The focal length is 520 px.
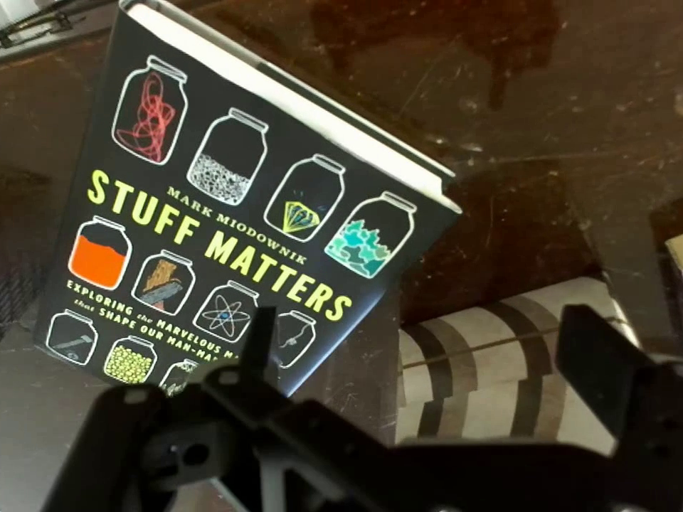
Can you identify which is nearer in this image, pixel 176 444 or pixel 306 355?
pixel 176 444

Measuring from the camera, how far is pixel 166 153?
0.210 meters

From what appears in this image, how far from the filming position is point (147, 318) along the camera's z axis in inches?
10.95

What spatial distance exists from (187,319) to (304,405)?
19.3cm

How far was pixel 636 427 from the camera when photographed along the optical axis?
92 mm

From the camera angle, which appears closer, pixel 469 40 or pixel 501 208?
pixel 469 40

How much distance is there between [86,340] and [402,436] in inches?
7.30

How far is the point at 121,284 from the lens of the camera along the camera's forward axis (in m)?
0.262

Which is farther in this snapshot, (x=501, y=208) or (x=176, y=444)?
(x=501, y=208)

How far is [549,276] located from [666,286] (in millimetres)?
55

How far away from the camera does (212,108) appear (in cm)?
19.5

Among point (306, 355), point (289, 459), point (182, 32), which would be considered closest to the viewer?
point (289, 459)

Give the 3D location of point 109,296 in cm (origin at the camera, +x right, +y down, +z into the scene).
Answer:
(-12.2, 2.1, 26.9)

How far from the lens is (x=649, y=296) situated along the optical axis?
26.4 cm

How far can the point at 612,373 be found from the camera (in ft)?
0.438

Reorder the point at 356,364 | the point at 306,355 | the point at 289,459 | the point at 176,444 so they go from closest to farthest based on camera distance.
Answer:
the point at 289,459 < the point at 176,444 < the point at 306,355 < the point at 356,364

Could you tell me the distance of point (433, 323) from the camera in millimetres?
287

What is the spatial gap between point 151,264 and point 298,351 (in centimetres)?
8.9

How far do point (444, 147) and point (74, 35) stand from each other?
16.3 centimetres

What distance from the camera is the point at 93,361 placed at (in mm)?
308

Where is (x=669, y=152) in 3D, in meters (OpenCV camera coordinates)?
(0.134, -0.042, 0.218)

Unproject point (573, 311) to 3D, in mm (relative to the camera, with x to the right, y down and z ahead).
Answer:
(67, 16, 153)

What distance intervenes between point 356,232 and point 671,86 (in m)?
0.131
